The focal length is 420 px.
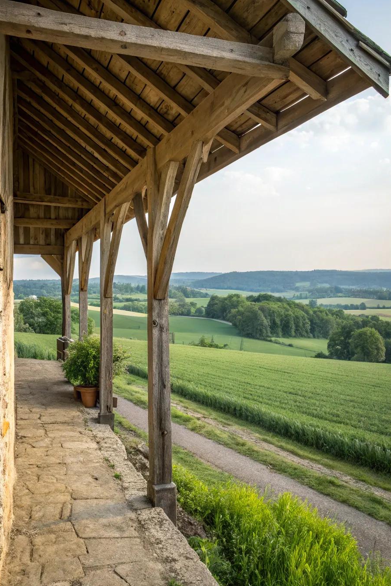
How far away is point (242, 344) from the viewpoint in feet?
96.3

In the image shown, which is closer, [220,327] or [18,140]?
[18,140]

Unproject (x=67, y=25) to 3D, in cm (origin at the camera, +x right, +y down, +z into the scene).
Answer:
(-50, -106, 161)

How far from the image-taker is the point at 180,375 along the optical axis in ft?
62.2

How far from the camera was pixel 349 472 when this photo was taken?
9.21 metres

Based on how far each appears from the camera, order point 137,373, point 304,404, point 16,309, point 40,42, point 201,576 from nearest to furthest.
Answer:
point 201,576 < point 40,42 < point 304,404 < point 137,373 < point 16,309

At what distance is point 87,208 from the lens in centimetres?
802

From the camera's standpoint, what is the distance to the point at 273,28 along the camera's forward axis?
2.08m

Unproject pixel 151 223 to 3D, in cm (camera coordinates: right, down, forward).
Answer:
(-37, -59, 350)

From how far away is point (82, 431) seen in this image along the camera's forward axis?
5.14 m

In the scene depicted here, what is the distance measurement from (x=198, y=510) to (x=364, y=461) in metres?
6.73

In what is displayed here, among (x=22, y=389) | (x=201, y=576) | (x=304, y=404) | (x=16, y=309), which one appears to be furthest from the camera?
(x=16, y=309)

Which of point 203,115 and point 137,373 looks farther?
point 137,373

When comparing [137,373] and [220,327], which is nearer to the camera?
[137,373]

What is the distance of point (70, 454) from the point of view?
441cm

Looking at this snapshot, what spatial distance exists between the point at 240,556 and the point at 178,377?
15.0 metres

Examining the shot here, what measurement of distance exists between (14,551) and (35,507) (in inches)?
24.0

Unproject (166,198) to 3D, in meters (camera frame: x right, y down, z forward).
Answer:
(-0.25, -0.81, 3.52)

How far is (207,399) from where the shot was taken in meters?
14.7

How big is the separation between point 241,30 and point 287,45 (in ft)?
1.53

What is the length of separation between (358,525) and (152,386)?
5.16 metres

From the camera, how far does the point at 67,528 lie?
3031mm

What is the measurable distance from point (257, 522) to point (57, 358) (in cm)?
806
